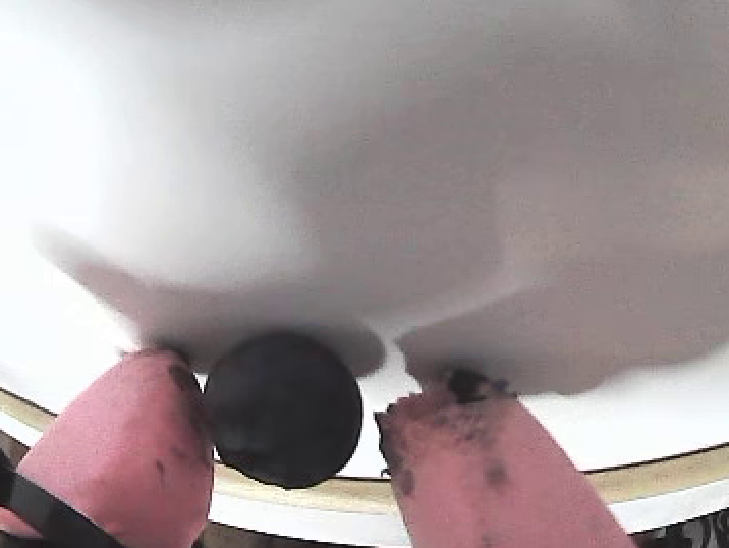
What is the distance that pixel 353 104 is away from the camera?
103 mm

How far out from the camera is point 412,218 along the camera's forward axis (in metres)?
0.111

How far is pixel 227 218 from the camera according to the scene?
0.352 feet

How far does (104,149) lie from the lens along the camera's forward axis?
101 mm

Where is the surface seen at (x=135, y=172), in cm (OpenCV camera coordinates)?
(-3.4, -1.5, 10.3)

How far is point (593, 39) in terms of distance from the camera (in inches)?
4.14

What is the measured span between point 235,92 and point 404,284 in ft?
0.134

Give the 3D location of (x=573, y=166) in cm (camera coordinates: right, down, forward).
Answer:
(3.2, -1.7, 11.1)

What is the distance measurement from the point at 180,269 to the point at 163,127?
2.3 cm

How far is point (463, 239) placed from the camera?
114 millimetres

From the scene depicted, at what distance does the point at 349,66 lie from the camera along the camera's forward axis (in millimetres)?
101

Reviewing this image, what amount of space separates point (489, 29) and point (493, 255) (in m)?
0.035

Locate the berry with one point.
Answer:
[282, 410]

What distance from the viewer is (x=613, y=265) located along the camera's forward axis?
119mm
